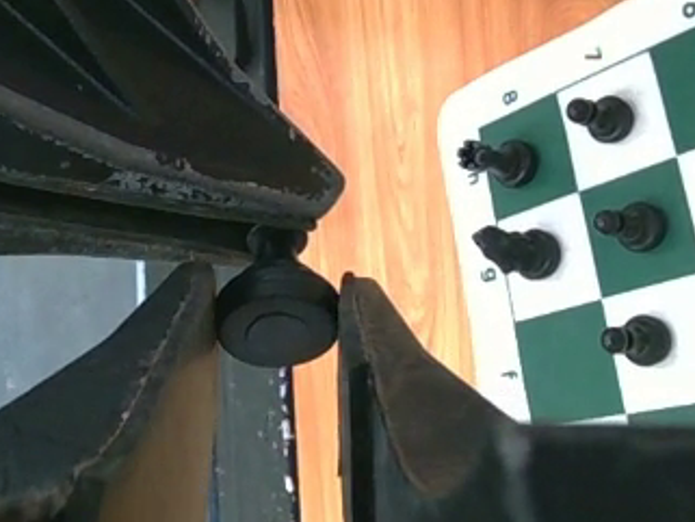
### Depth of the point at (299, 471) from the viewer? (in centimetres)
roughly 42.3 centimeters

### Depth of the point at (312, 61) from the viewer? (in centimetres)
roughly 43.4 centimeters

### Depth of the point at (109, 165) from the viewer? (in centimetres)
roughly 12.6 centimeters

